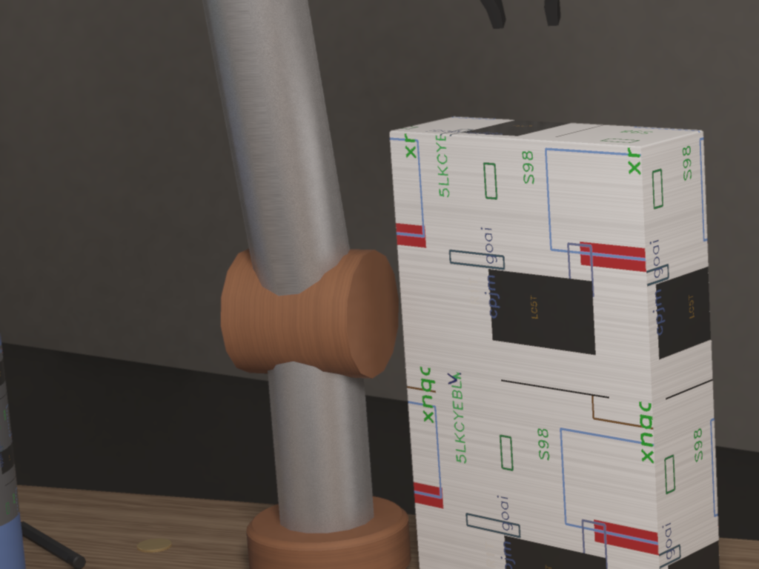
The spot at pixel (355, 312) sits 134 centimetres from the camera.
Of the pair the spot at pixel (661, 293) and the pencil at (52, 546), the one farther out is the pencil at (52, 546).
Of the spot at pixel (417, 267) and the spot at pixel (33, 47), the more distant from the viewpoint is the spot at pixel (33, 47).
